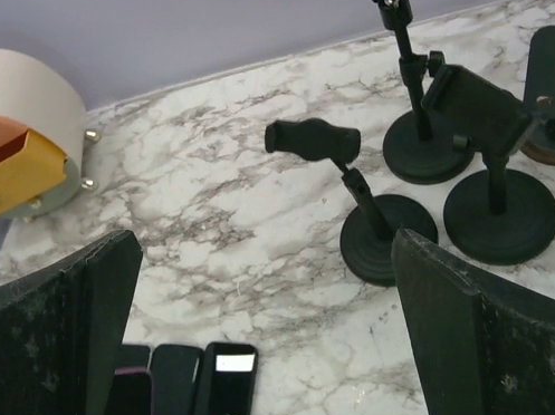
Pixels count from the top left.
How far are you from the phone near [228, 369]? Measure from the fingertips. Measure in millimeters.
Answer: 412 mm
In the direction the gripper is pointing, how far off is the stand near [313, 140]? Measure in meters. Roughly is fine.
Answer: 0.18 m
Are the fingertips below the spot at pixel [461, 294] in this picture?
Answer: No
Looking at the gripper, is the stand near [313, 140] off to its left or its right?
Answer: Right
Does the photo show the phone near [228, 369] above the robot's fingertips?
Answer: No
